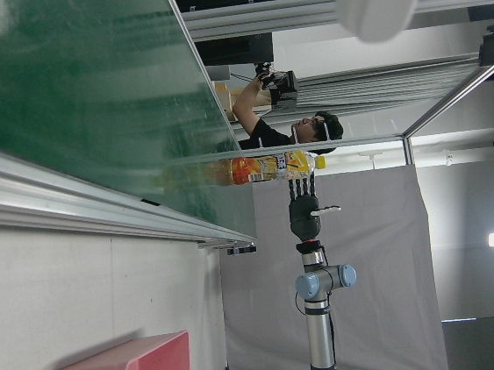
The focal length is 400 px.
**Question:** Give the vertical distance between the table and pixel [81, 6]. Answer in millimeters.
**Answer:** 0 millimetres

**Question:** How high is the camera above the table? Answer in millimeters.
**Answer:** 103 millimetres

